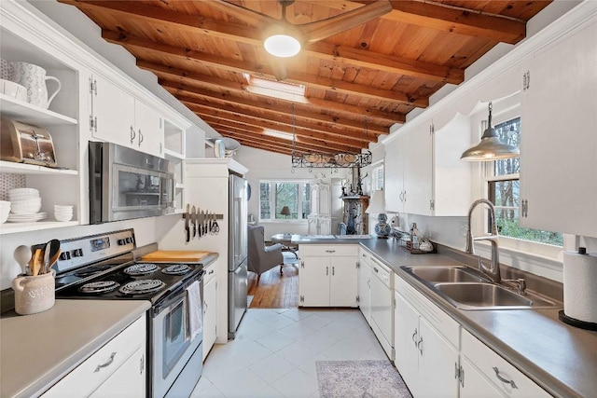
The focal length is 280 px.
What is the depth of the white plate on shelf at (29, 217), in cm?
135.4
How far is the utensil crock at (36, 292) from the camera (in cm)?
130.6
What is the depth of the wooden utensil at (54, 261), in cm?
145.5
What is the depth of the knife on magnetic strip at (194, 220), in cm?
284.4
